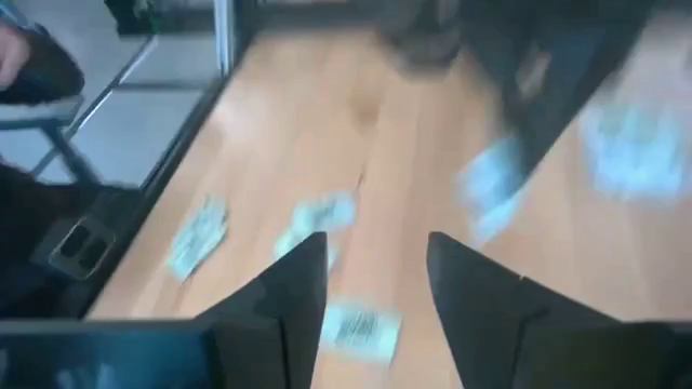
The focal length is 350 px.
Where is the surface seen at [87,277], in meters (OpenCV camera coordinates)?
(-0.246, 0.080, 0.333)

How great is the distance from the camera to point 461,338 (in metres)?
0.08

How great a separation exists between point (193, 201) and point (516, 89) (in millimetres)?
340

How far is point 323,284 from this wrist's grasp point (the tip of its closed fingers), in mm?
22

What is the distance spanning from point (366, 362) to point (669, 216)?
10.95 inches

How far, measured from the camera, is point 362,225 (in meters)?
0.34

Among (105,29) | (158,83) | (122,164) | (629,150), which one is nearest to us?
(629,150)

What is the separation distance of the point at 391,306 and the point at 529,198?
0.16 metres

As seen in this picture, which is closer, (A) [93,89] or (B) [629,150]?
(B) [629,150]

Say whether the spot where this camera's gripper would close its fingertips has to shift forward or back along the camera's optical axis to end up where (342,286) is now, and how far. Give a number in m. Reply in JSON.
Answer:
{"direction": "forward", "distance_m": 0.194}

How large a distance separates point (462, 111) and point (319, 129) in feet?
0.55

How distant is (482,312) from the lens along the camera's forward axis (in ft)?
0.24

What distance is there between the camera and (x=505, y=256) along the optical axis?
0.29m

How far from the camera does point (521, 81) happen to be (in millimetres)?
167

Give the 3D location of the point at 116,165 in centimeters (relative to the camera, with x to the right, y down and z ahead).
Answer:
(-114.9, -13.8, 175.9)

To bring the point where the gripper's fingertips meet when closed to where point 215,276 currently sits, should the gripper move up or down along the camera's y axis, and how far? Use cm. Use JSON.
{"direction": "down", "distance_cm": 5.9}

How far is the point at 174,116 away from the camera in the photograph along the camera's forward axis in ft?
6.33

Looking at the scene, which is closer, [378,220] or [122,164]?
[378,220]

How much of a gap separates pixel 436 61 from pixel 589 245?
0.671ft

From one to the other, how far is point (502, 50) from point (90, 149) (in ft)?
7.34

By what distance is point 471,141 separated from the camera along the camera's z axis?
37.4 centimetres

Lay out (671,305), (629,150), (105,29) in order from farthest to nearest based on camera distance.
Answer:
(105,29), (629,150), (671,305)

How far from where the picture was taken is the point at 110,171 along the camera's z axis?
5.703 feet

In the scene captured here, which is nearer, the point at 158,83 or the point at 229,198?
the point at 229,198

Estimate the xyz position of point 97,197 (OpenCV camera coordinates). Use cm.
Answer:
(-25.3, 0.4, 35.8)

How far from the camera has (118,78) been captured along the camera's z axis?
89.63 inches

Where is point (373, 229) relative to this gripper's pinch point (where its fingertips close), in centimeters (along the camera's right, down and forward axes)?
(1.7, 1.6, 22.1)
